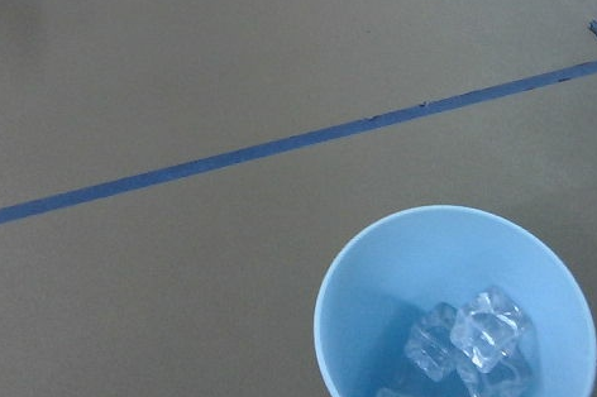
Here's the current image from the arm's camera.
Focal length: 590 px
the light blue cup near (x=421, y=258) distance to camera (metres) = 0.20
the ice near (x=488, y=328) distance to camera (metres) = 0.20
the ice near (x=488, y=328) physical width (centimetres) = 2
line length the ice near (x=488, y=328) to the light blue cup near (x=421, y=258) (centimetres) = 3
